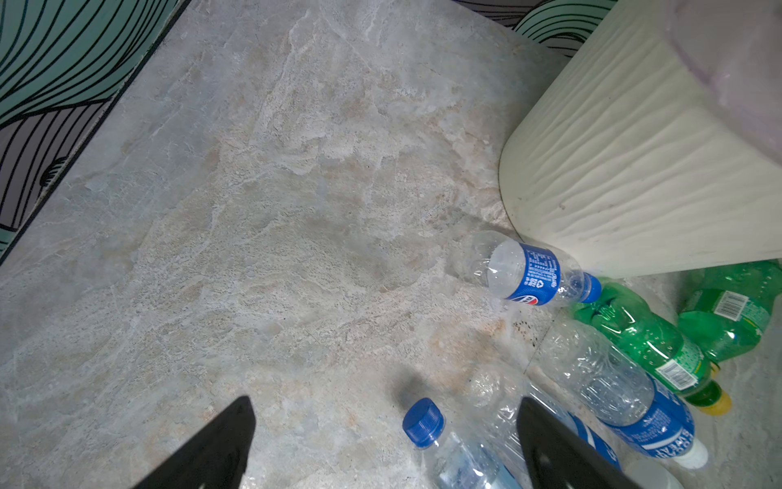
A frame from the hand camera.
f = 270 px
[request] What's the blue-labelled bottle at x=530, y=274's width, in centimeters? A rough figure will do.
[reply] About 5 centimeters
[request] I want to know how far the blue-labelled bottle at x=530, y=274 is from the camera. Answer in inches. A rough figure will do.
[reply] About 10 inches
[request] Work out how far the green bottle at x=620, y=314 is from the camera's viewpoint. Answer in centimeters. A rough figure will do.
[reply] About 27 centimeters
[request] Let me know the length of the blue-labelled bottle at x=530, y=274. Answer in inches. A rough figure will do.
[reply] About 6 inches
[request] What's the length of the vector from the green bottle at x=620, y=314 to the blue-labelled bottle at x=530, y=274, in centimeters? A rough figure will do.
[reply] About 11 centimeters
